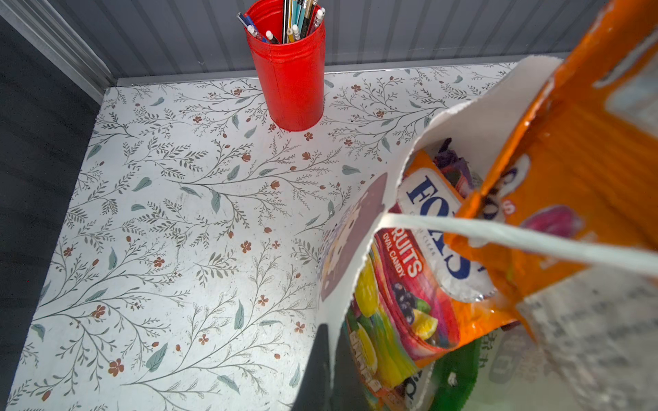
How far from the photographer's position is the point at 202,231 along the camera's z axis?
0.361m

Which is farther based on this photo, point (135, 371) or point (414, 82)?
point (414, 82)

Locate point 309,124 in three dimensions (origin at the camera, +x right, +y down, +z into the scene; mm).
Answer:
(-36, -140, 426)

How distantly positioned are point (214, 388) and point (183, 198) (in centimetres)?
26.2

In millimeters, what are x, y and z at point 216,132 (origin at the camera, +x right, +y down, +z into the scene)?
(-209, -128, 427)

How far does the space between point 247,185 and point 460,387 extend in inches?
14.12

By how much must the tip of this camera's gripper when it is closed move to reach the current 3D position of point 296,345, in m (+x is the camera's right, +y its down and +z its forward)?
(-0.043, 0.124, 0.214)

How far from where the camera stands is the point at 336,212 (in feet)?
1.233

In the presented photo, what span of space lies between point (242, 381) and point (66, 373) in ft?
0.738

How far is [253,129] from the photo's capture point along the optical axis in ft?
1.411

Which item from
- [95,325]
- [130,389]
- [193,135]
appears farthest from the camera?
[193,135]

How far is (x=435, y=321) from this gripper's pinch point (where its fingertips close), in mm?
68

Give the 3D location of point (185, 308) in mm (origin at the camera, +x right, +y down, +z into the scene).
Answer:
(-202, 134, 322)

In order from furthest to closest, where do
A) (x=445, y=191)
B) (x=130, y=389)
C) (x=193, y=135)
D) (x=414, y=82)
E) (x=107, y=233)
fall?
(x=414, y=82) > (x=193, y=135) > (x=107, y=233) > (x=130, y=389) > (x=445, y=191)

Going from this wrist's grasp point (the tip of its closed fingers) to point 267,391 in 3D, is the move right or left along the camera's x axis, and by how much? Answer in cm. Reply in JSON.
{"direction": "left", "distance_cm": 7.7}

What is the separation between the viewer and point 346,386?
0.064m

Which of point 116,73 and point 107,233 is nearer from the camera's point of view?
point 107,233

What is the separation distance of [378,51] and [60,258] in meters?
0.657

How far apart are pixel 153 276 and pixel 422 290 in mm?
375

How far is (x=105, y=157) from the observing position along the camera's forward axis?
0.403 metres

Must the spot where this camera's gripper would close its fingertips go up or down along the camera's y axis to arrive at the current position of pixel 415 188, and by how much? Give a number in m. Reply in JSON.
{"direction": "up", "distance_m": 0.063}

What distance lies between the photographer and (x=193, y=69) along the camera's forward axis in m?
0.495

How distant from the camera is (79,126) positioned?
17.25 inches

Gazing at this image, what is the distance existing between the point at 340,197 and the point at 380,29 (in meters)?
0.337

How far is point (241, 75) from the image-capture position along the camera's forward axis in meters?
0.476

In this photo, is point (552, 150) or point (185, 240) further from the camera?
point (185, 240)

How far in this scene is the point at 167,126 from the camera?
429 millimetres
